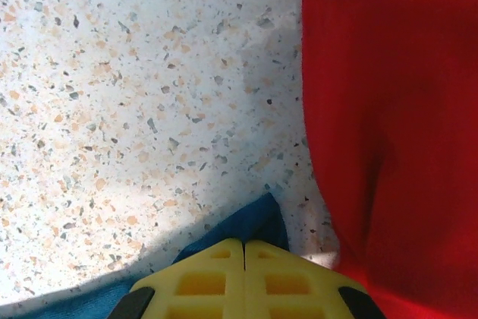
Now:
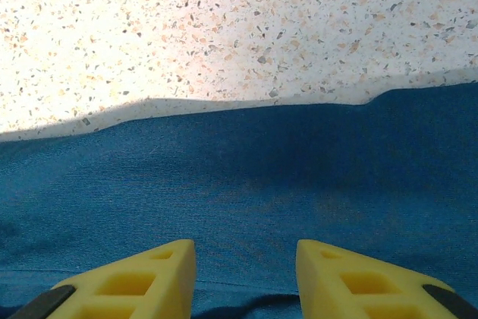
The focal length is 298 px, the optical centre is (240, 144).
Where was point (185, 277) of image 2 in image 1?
on the gripper
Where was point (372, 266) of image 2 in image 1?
on the gripper
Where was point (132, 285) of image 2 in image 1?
on the gripper
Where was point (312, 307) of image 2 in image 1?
on the gripper
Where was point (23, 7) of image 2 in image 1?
out of view
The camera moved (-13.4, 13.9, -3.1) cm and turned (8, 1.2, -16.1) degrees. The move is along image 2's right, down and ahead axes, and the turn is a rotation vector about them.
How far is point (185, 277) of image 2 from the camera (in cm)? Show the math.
Match in image 1: it moves with the camera, so can't triangulate
Depth: about 8.1 cm
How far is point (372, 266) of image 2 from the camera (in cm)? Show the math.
Match in image 1: it moves with the camera, so can't triangulate
Depth: about 7.1 cm
